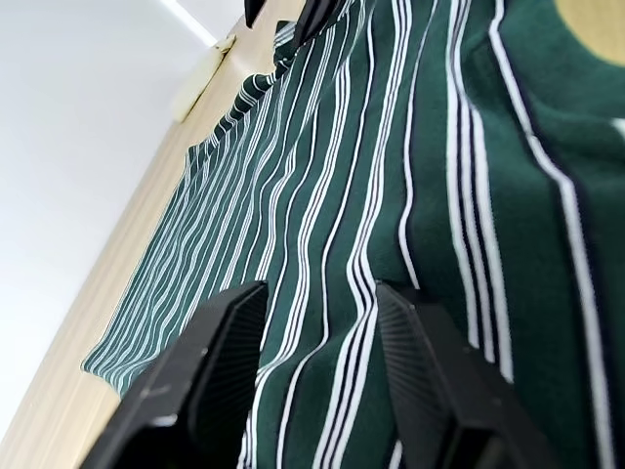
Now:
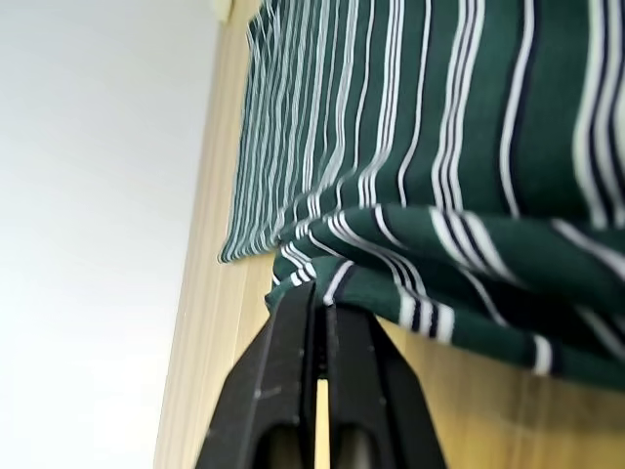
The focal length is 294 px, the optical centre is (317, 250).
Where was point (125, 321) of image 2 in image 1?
out of view
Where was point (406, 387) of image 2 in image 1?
on the gripper
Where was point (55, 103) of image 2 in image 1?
out of view
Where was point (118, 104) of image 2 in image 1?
[16, 154]
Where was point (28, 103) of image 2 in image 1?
out of view
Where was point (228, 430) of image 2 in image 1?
on the gripper
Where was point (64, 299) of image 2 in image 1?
out of view
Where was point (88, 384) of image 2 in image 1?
out of view
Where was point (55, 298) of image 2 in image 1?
out of view
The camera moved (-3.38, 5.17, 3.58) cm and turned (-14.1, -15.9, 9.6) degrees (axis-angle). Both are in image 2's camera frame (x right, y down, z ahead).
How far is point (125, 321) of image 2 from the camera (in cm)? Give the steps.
In image 1: out of view, so can't triangulate
Depth ≈ 59.3 cm
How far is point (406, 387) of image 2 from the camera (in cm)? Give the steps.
In image 1: it moves with the camera, so can't triangulate
Depth ≈ 5.8 cm
